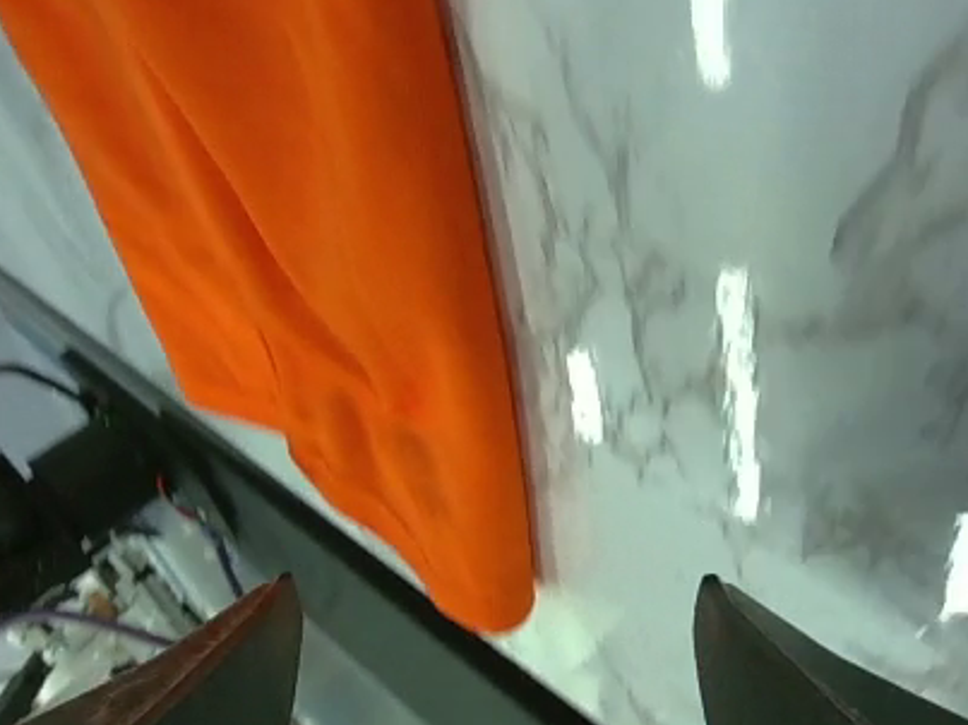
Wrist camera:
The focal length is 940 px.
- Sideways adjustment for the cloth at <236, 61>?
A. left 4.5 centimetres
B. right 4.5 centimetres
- A
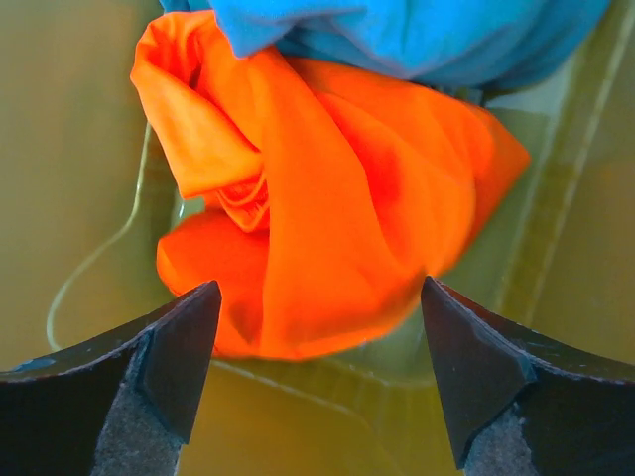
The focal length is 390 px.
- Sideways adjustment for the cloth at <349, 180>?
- Right 1.3 centimetres.
